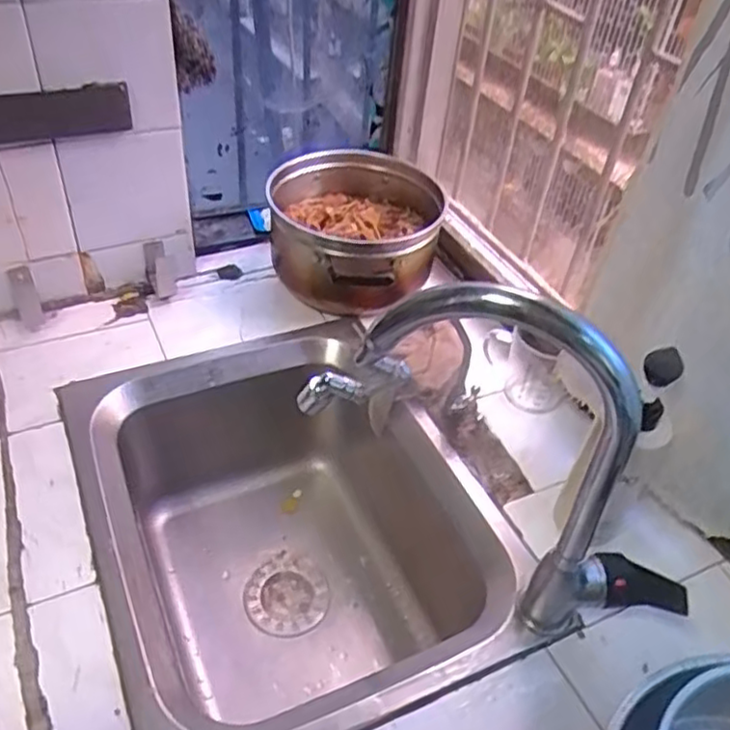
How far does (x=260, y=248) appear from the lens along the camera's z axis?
1051mm

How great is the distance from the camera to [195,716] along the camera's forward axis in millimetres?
563

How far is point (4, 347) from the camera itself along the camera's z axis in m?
0.855

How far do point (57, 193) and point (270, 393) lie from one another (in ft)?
1.156

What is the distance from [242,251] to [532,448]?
1.732 ft

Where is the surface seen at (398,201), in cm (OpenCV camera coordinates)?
(5.1, -24.7, 103.6)

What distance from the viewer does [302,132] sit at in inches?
45.39

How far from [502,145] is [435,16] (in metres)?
0.231

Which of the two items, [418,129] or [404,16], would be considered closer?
[404,16]

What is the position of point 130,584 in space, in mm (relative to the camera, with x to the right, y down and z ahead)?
(-222, 208, 642)

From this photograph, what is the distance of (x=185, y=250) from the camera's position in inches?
38.56

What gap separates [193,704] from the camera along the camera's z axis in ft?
1.884

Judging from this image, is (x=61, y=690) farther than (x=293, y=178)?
No

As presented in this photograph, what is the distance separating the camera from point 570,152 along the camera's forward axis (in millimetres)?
993

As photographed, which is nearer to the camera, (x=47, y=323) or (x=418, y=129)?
(x=47, y=323)

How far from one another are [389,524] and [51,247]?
2.017 ft

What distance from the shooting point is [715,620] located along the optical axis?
656 millimetres

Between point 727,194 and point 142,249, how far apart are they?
0.698 m

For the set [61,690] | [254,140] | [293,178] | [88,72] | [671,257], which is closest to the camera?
[61,690]

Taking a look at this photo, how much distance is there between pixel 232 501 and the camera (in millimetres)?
940

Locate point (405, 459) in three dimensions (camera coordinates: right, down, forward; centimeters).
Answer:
(6.0, 14.1, 102.4)

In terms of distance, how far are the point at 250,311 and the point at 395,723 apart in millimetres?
563

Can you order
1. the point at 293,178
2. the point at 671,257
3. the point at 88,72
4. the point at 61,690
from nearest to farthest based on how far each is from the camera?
the point at 61,690, the point at 671,257, the point at 88,72, the point at 293,178
